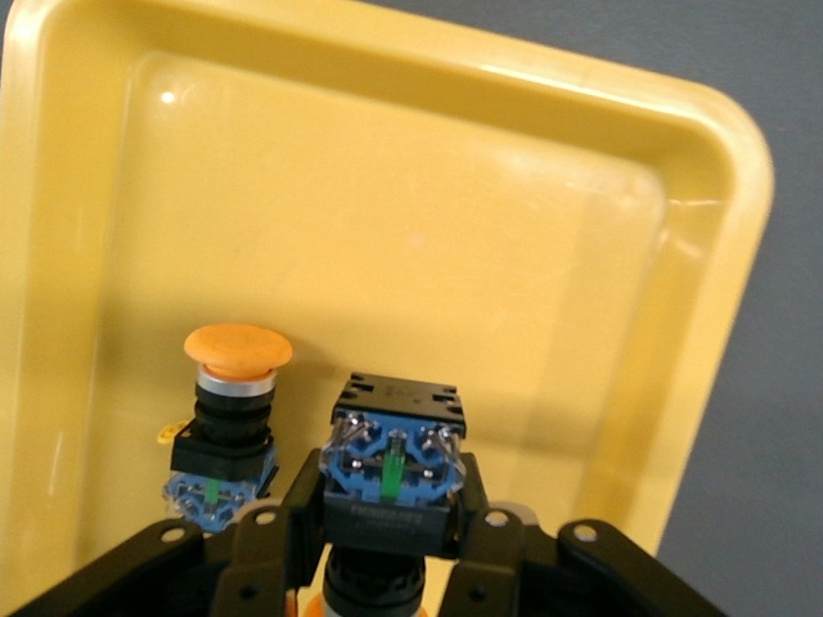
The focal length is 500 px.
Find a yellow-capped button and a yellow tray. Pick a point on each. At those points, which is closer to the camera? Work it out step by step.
Yellow-capped button: pixel (238, 352), depth ~ 18.2 cm
Yellow tray: pixel (521, 224), depth ~ 20.2 cm
Compare the depths: 18.2 < 20.2
Closer to the camera: yellow-capped button
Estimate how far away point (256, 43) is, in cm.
17.6
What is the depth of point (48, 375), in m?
0.197
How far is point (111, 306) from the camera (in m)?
0.208
